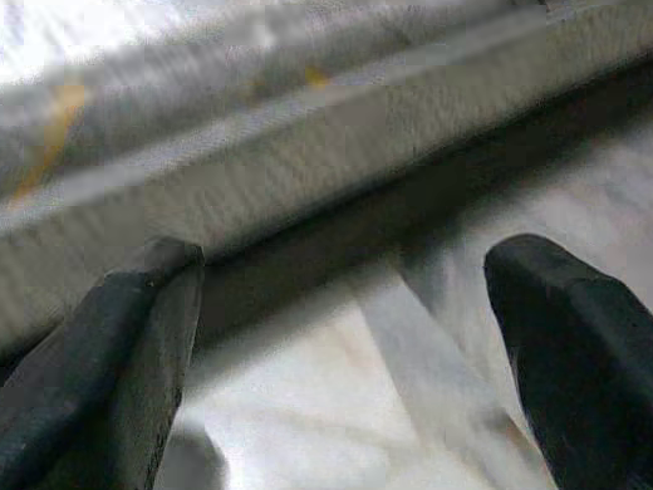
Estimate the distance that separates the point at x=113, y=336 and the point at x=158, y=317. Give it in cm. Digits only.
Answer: 1.1
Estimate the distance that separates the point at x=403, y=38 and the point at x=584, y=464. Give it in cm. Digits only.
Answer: 41.9
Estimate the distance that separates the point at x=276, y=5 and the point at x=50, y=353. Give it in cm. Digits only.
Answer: 38.0
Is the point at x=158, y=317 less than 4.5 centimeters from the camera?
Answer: no
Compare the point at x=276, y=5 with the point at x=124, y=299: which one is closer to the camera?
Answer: point at x=124, y=299
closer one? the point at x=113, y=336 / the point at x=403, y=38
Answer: point at x=113, y=336
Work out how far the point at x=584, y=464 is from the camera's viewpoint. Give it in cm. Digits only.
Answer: 7.3
